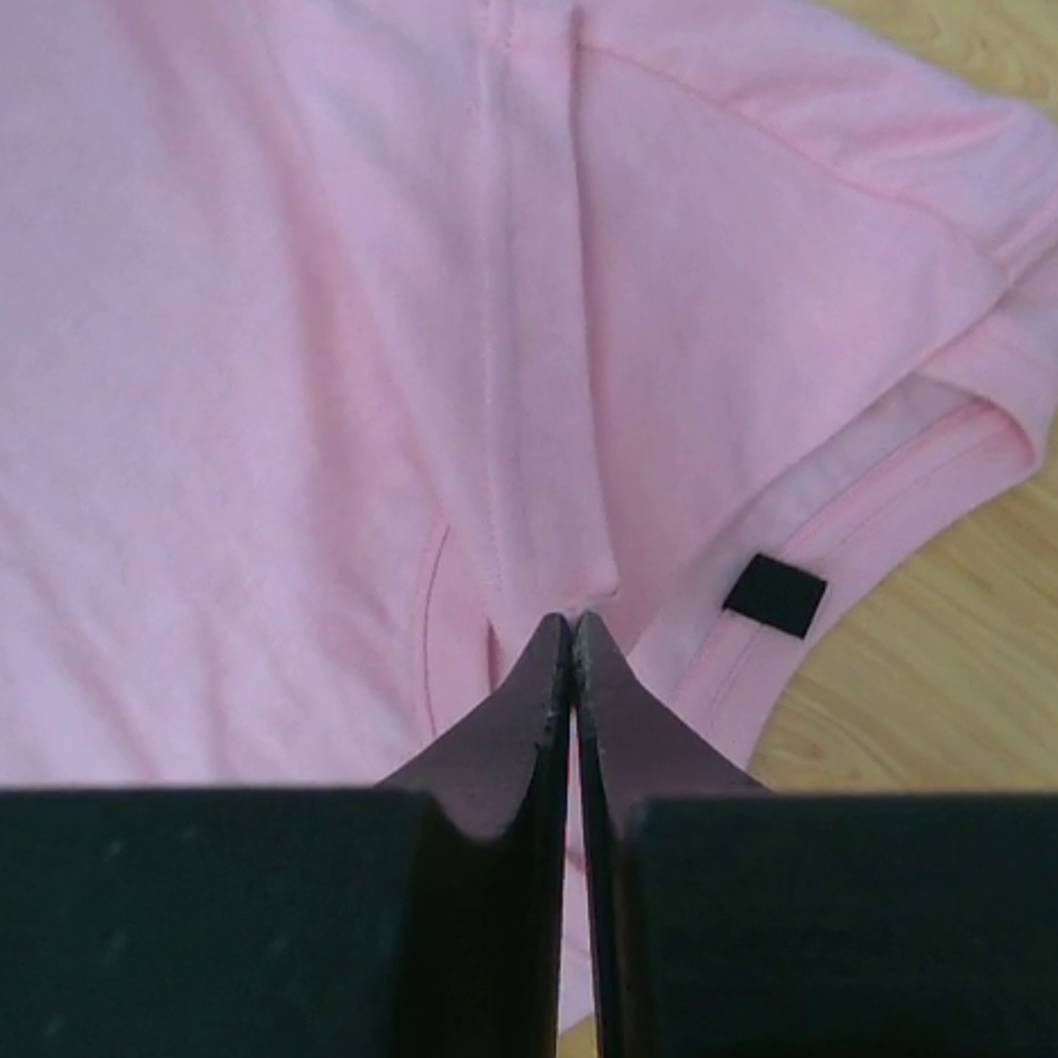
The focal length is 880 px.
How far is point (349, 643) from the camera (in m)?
0.21
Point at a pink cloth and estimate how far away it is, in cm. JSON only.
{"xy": [331, 333], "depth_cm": 21.6}
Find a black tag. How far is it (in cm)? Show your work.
Position in the image: (774, 593)
Edges: (738, 579), (814, 609)
Span in pixels = √((814 − 738)² + (609 − 579)²) = 82 px
Real span ≈ 2.0 cm
Depth = focal length × real span / span in pixels = 880 × 2.0 / 82 = 21.5 cm
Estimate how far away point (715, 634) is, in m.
0.21
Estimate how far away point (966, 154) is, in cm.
21.5
